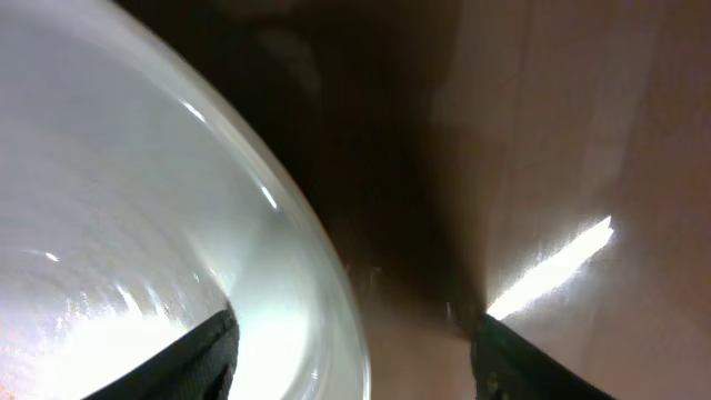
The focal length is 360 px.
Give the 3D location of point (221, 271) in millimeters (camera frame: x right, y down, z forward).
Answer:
(-36, 20, 98)

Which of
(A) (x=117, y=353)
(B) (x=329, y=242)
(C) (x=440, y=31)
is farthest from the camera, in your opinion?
(A) (x=117, y=353)

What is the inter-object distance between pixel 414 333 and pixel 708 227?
0.253ft

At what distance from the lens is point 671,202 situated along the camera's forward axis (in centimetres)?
8.3

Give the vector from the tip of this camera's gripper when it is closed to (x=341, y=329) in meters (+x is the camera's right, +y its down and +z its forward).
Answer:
(-0.003, 0.004, 0.011)

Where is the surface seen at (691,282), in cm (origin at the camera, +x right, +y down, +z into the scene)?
(8.9, 2.2, 9.3)

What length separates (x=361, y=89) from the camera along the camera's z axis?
2.97 inches

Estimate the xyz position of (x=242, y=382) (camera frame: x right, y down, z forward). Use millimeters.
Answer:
(-36, 60, 117)

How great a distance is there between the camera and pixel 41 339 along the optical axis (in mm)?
111

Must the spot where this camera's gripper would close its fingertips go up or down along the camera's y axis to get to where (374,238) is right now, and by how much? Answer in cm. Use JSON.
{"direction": "up", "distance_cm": 2.5}

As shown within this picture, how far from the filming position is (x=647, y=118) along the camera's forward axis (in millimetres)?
75

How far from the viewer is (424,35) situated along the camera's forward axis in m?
0.07

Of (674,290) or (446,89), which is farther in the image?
(674,290)

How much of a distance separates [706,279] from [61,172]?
0.543ft

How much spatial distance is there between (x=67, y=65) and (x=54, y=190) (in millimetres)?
32

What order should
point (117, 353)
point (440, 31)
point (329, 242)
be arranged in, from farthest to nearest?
point (117, 353) → point (329, 242) → point (440, 31)

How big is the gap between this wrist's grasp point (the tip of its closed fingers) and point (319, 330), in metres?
0.01

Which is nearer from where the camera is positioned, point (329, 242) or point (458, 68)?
point (458, 68)

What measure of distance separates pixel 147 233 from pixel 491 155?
88mm

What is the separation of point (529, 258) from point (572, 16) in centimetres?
5.6

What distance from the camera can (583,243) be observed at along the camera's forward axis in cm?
8.9

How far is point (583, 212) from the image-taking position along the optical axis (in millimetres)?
86

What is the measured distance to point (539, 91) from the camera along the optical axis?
0.242ft

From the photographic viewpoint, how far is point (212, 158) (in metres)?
0.08

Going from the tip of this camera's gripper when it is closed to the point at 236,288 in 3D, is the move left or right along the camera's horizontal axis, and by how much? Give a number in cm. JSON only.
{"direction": "left", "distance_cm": 3.2}

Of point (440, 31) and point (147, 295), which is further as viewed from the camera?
point (147, 295)

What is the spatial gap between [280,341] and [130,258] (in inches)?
1.90
